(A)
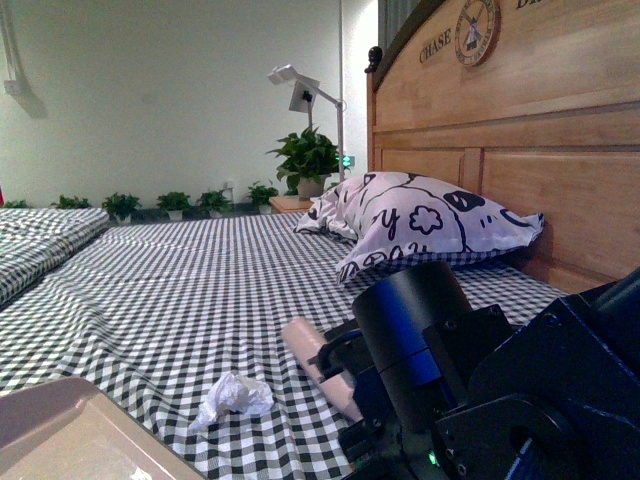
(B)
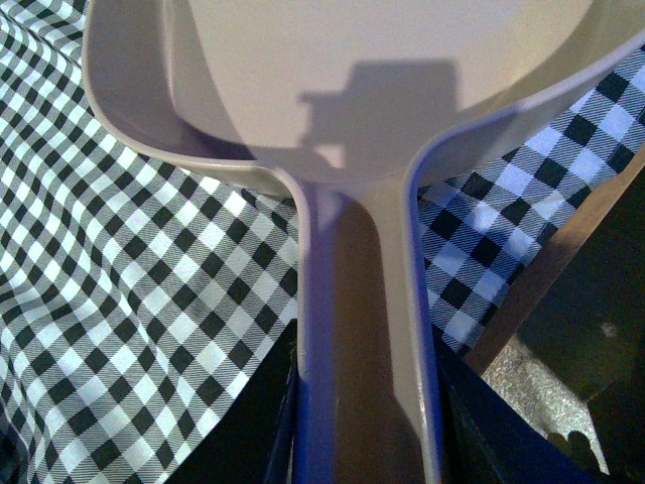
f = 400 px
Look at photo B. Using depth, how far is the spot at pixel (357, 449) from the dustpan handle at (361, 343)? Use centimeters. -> It comes to 2.3 cm.
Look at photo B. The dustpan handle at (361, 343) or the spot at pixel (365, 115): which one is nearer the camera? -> Going with the dustpan handle at (361, 343).
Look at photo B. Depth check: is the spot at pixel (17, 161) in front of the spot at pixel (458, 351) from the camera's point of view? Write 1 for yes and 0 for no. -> 0
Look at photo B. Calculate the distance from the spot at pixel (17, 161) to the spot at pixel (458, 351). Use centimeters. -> Around 28.7 cm.
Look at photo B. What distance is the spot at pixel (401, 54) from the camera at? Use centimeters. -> That's 17.0 cm.
